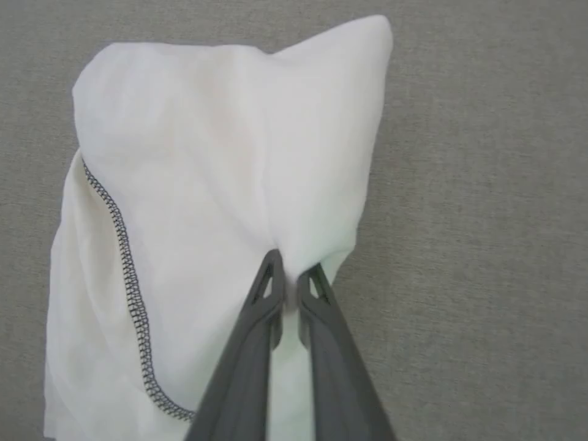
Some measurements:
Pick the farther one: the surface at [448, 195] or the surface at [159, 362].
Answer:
the surface at [448, 195]
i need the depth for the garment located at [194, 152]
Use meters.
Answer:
0.13 metres
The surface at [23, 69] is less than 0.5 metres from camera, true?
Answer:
yep
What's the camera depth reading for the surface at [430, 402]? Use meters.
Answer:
0.15 metres
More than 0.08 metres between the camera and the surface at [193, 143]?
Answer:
yep
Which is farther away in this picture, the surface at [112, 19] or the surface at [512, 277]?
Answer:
the surface at [112, 19]
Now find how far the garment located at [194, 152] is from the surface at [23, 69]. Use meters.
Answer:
0.22 metres
